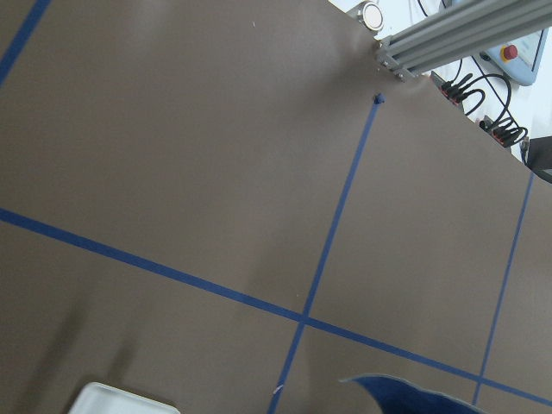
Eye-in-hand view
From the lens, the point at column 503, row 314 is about 72.1 centimeters away.
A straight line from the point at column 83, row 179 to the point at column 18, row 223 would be 6.7 centimeters long.
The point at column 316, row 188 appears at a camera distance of 52.2 centimeters.
